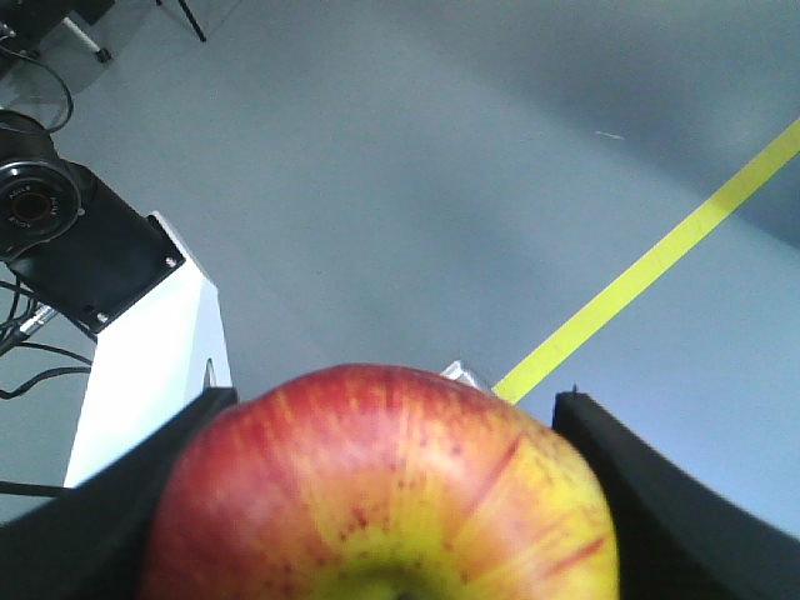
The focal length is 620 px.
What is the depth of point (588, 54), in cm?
161.5
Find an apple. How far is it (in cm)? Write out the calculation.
Position in the image: (365, 481)
Endpoints: (168, 482), (596, 482)
Size in the image = 596 - 168 = 428 px
True size ≈ 6.1 cm
Distance = focal length * true size / size in the image = 620 * 6.1 / 428 = 8.8 cm
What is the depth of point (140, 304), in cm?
49.4
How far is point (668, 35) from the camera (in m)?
1.56
